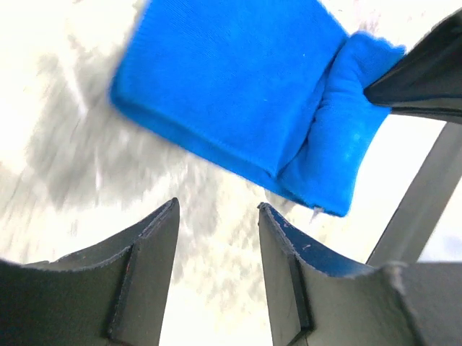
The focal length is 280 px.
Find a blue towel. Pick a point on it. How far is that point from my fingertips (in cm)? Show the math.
Where the fingertips would meet: pixel (218, 208), depth ≈ 14.9 cm
Blue towel: pixel (250, 83), depth ≈ 21.5 cm
Forward = object depth - fingertip depth = 21.5 - 14.9 = 6.6 cm
Right of the fingertips ≈ 2.2 cm
Down from the fingertips ≈ -8.7 cm
Total distance = √(forward² + right² + down²) = √(6.6² + 2.2² + (-8.7)²) = 11.1 cm
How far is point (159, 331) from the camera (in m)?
0.113
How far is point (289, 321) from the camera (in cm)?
7.6
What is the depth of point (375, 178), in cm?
33.7
